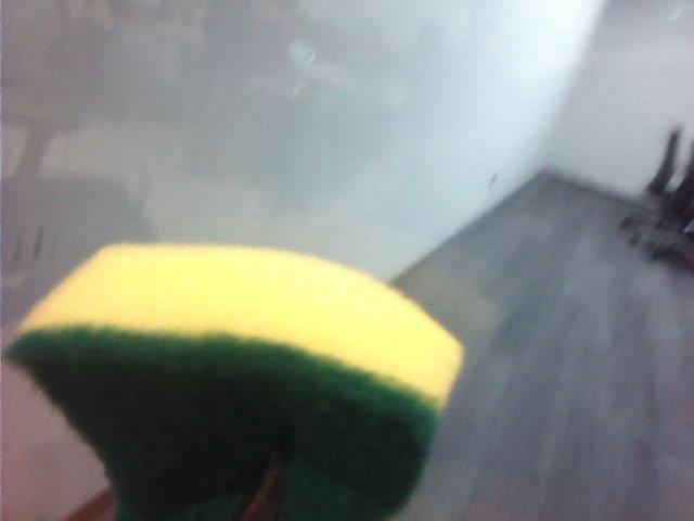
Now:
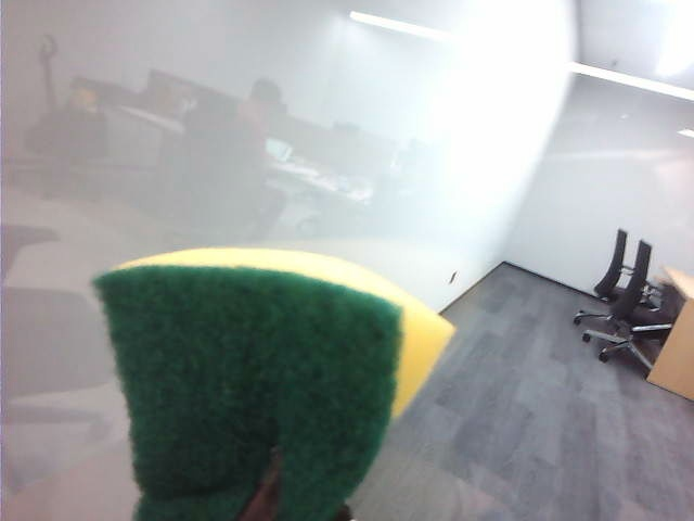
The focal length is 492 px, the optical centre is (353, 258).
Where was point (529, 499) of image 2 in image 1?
[576, 385]
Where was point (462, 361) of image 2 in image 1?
[504, 262]
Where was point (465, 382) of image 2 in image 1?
[507, 281]
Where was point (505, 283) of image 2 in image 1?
[548, 189]
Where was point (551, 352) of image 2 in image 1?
[596, 254]
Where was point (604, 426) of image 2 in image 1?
[653, 321]
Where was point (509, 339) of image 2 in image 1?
[552, 242]
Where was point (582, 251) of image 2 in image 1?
[633, 151]
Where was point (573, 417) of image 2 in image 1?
[620, 313]
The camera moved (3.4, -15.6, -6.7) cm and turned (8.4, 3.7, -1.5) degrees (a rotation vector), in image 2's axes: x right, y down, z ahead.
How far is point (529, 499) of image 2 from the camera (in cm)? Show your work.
Match in image 1: (576, 385)
Lens distortion: small
With the camera's turn undone = (576, 385) rotated by (-8.4, -3.7, 1.5) degrees = (544, 467)
Shift in y = 467 - 499 = -32 px
Pixels from centre = 467 - 258 = 209 px
Depth = (focal length × move down - pixels from centre × move ahead) / shift = (492 × (-15.6) - 209 × (-6.7)) / (-32) = (-7675.2 - (-1400.3)) / (-32) = -6274.9 / (-32) = 196.1 cm
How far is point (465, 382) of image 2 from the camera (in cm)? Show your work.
Match in image 1: (507, 281)
Lens distortion: small
With the camera's turn undone = (507, 281) rotated by (-8.4, -3.7, 1.5) degrees = (474, 357)
Shift in y = 357 - 382 = -25 px
Pixels from centre = 357 - 258 = 99 px
Depth = (focal length × move down - pixels from centre × move ahead) / shift = (492 × (-15.6) - 99 × (-6.7)) / (-25) = (-7675.2 - (-663.3)) / (-25) = -7011.9 / (-25) = 280.5 cm
